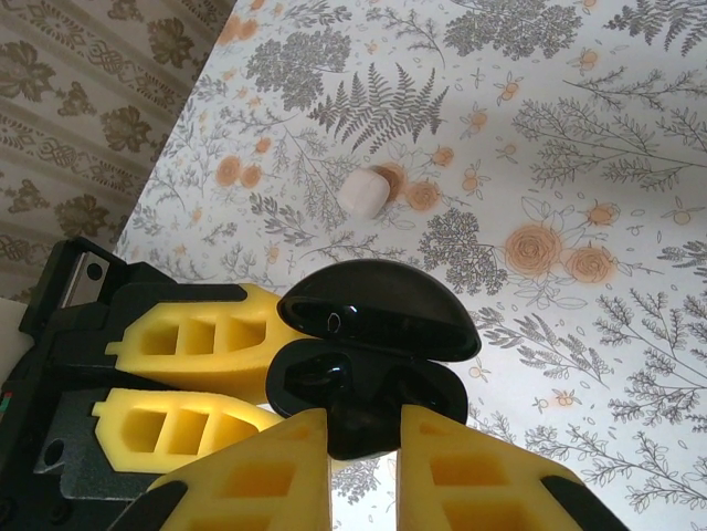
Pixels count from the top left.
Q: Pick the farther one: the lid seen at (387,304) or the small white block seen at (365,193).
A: The small white block
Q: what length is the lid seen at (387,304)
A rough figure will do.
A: 4 cm
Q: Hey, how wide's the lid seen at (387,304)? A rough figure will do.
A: 2 cm
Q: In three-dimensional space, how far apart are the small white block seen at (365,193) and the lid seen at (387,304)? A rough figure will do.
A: 31 cm
